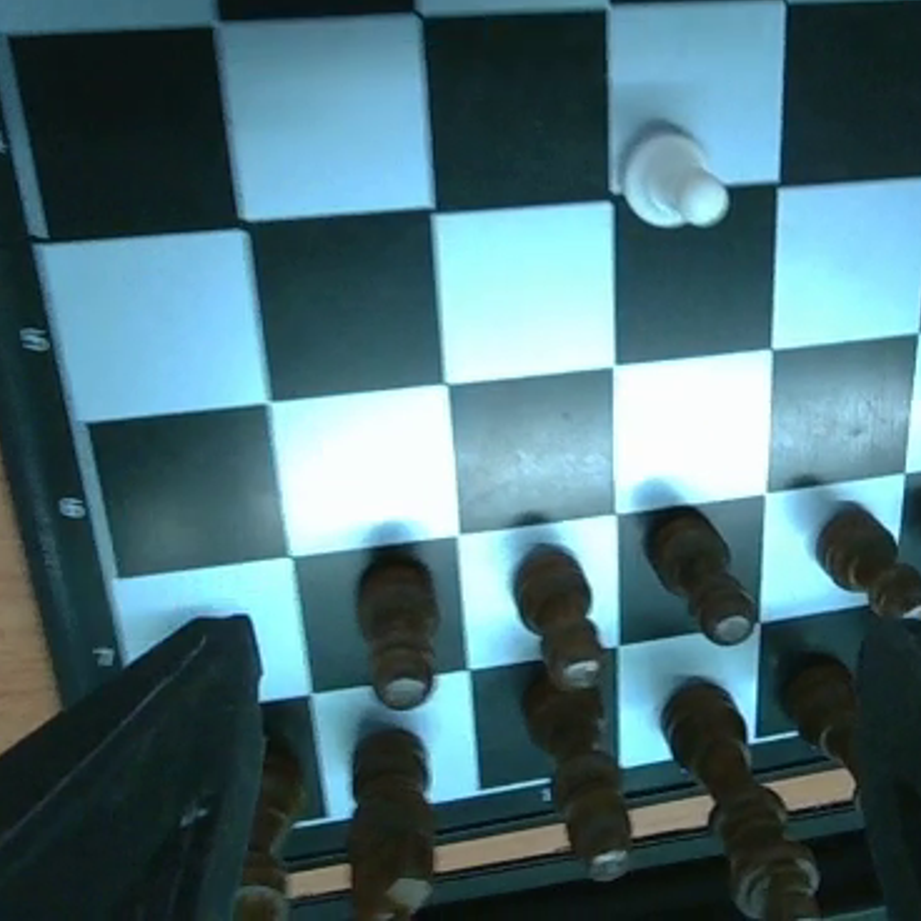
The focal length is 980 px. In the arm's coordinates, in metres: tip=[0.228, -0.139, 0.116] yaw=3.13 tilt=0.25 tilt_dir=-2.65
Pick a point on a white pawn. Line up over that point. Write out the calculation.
White pawn: at (671, 188)
Going straight down, the gripper lands at: (455, 366)
Offset right in the image ≈ 0.035 m
Offset up in the image ≈ 0.033 m
Image right, in the arm's axes = (cos(yaw), sin(yaw)) = (cos(3.13), sin(3.13)) = (-1.000, 0.012)
Image up, in the arm's axes = (-sin(yaw), cos(yaw)) = (-0.012, -1.000)
Move = offset right × image right + offset up × image up = 0.035 × (-1.000, 0.012) + 0.033 × (-0.012, -1.000) = (-0.035, -0.033) m
New position = tip + move = (0.228, -0.139) + (-0.035, -0.033) = (0.193, -0.172) m
Distance to move = √((-0.035)² + (-0.033)²) = 0.048 m
Lined up before moving (within 0.02 m)? 0.048 ≥ 0.02, so no
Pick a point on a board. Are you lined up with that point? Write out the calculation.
Board: at (299, 21)
Going straight down, the gripper lands at: (455, 366)
Offset right in the image ≈ -0.023 m
Offset up in the image ≈ 0.060 m
Image right, in the arm's axes = (cos(yaw), sin(yaw)) = (cos(3.13), sin(3.13)) = (-1.000, 0.012)
Image up, in the arm's axes = (-sin(yaw), cos(yaw)) = (-0.012, -1.000)
Move = offset right × image right + offset up × image up = -0.023 × (-1.000, 0.012) + 0.060 × (-0.012, -1.000) = (0.022, -0.060) m
New position = tip + move = (0.228, -0.139) + (0.022, -0.060) = (0.250, -0.199) m
Distance to move = √(0.022² + (-0.060)²) = 0.064 m
Lined up (within 0.02 m)? 0.064 ≥ 0.02, so no
